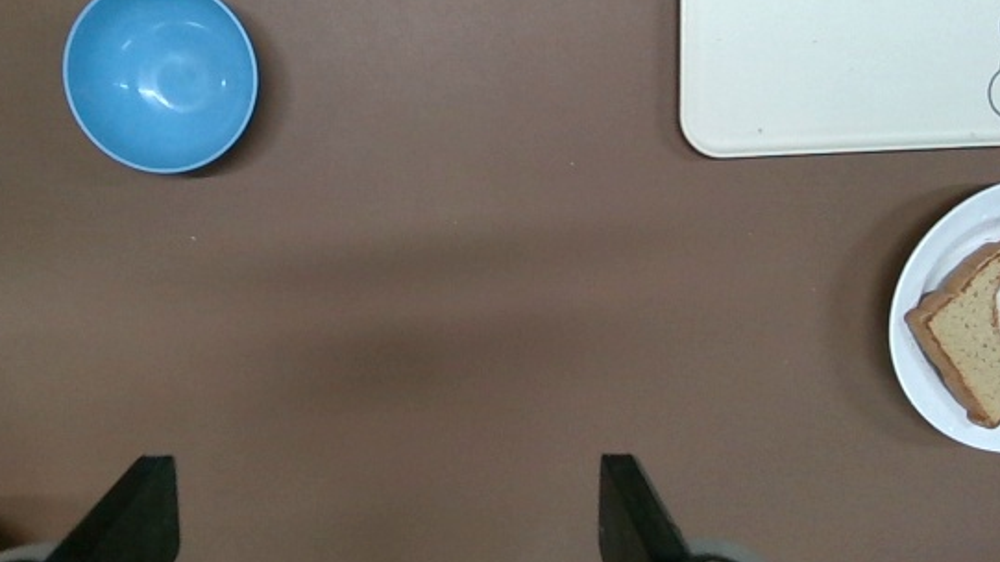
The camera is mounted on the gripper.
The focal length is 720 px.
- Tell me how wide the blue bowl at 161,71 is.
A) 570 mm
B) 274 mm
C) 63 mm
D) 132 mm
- D) 132 mm
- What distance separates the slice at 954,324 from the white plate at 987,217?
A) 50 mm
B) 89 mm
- B) 89 mm
